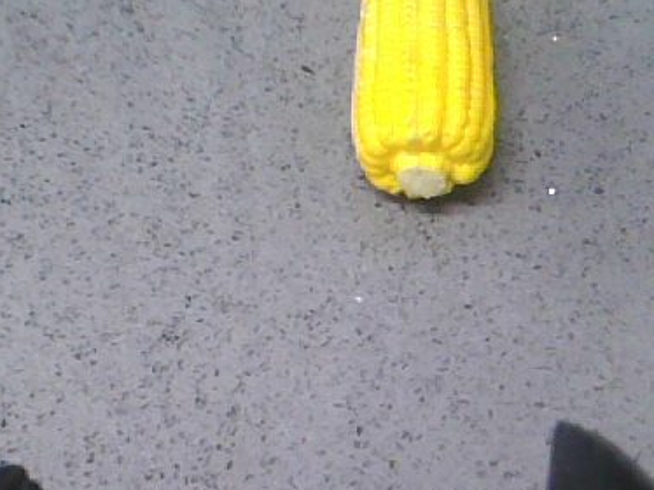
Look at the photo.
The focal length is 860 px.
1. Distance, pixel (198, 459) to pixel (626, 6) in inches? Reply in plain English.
Straight line: 10.6 inches.
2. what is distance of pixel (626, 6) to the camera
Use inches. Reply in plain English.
15.3 inches from the camera.
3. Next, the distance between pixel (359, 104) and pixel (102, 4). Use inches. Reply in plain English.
Somewhere around 5.6 inches.
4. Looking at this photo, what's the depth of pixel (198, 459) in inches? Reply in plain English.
10.6 inches or so.
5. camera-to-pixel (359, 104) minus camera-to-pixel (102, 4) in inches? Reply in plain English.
My estimate is -2.8 inches.
